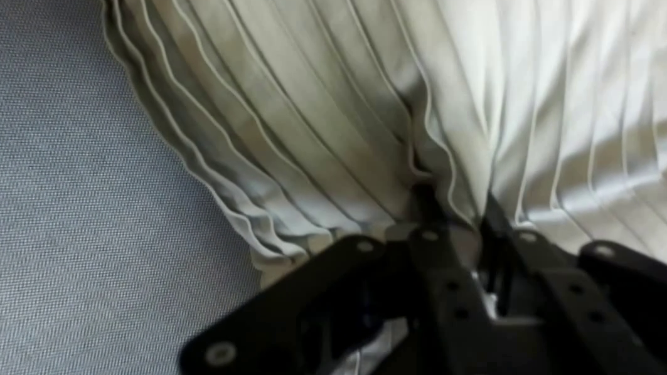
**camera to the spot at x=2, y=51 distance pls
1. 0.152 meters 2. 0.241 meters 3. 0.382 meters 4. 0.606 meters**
2

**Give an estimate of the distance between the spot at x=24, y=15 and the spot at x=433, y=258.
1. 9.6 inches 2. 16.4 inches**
1

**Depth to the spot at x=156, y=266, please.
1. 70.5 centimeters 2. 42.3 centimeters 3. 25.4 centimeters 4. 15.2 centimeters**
3

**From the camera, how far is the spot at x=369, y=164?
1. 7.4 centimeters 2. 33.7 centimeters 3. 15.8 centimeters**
3

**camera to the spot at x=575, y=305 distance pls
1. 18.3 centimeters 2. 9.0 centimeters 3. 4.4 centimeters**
2

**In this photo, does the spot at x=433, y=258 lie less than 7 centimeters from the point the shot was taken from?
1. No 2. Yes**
1

